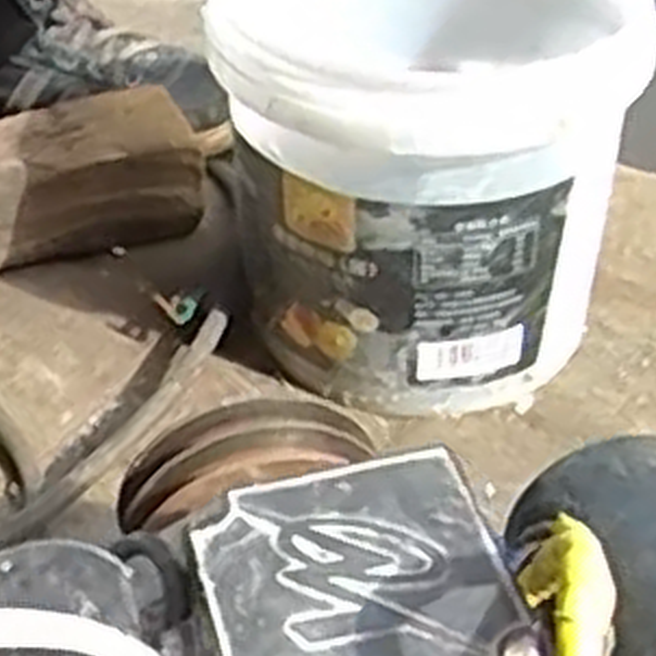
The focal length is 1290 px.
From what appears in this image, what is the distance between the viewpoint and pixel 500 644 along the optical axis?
0.282m

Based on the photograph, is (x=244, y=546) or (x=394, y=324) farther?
(x=394, y=324)

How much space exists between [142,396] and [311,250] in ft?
0.422

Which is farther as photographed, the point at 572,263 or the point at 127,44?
the point at 127,44

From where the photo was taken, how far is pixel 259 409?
1.474 feet

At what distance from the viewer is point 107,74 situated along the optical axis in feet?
2.646

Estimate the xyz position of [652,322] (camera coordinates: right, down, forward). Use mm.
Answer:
(176, -3, 703)

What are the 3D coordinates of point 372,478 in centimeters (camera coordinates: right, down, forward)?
(1.1, 3.7, 31.9)

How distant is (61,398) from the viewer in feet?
2.158

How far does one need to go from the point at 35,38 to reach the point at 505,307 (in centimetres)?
37.0

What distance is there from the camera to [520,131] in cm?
53.1

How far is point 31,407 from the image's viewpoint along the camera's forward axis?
2.124 feet

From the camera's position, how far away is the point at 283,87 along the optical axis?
0.536 metres

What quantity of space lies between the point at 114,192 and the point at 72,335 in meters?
0.083

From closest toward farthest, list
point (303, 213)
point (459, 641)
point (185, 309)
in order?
point (459, 641) → point (303, 213) → point (185, 309)

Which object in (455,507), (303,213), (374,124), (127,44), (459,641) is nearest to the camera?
(459,641)

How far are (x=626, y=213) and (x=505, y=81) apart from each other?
29.2 centimetres

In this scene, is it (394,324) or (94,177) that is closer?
(394,324)

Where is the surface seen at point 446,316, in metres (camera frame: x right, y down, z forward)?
(0.054, -0.006, 0.595)

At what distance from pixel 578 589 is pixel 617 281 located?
0.508 m

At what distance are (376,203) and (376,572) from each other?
28.2 centimetres

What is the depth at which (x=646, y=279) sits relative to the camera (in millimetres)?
732

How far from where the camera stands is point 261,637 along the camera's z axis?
0.282 metres
